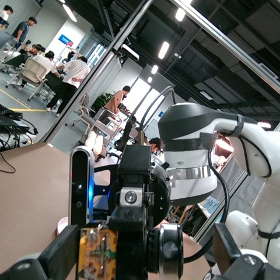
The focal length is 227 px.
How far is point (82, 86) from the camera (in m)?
1.338
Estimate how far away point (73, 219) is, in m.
0.202
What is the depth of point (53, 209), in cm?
85.4
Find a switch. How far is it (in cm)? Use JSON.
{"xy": [99, 255], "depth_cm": 13.9}
